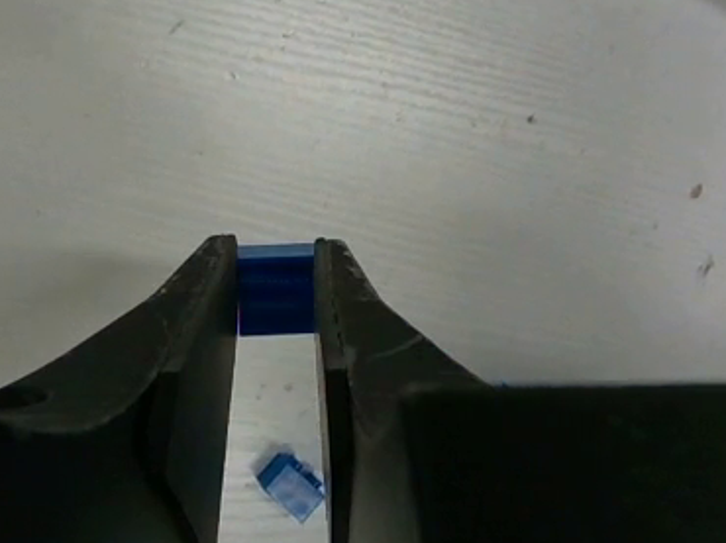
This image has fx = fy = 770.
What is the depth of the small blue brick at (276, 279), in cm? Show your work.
Real size ~ 1.7 cm
Edges: (276, 246), (276, 334)
Size in the image = 334 - 246 = 88 px
Depth = focal length * real size / size in the image = 770 * 1.7 / 88 = 14.9 cm
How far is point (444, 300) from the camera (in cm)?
22.6
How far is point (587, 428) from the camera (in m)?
0.033
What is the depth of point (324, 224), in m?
0.212
